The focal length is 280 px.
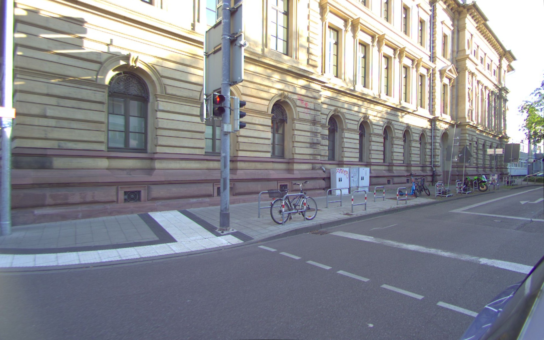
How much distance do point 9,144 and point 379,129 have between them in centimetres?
1799

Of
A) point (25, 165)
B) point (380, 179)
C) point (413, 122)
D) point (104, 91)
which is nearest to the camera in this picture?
point (25, 165)

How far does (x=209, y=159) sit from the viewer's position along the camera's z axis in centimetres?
1050

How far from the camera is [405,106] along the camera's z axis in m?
20.4

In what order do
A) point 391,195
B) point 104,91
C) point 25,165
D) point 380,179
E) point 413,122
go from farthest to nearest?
point 413,122, point 380,179, point 391,195, point 104,91, point 25,165

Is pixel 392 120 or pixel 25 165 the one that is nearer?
pixel 25 165

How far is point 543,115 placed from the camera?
37.2m

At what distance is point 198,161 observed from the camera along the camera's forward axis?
978cm

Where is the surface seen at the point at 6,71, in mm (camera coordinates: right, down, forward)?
(-5490, -1920, 5893)

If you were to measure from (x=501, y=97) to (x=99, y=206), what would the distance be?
46748 millimetres

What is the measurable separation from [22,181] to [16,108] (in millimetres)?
1745

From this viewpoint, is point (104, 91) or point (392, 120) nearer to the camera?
point (104, 91)

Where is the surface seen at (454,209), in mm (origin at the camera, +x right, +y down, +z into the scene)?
(7123, 1578, 10788)

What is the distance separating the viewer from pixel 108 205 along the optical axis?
7.91 meters

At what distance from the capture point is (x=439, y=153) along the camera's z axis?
2444 cm

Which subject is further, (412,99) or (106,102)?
(412,99)

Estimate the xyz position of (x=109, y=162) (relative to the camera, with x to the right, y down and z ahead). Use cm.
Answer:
(-470, -13, 834)

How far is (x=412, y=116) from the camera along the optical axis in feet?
71.1

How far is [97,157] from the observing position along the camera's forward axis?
7.84 meters

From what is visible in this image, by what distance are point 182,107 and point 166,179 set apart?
239 centimetres

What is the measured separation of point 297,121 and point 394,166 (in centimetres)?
1037

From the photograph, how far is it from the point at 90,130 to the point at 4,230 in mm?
2969

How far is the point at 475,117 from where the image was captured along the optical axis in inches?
1109
